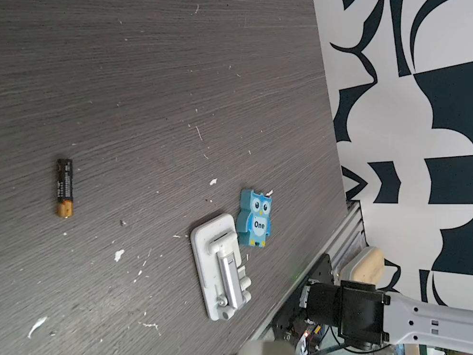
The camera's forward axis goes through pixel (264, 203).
Estimate where the battery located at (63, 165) is relative to the camera in 3D, returning x, y, z in centimetres with axes x right, y down, z forward. -> [-16.8, -2.1, 25.2]
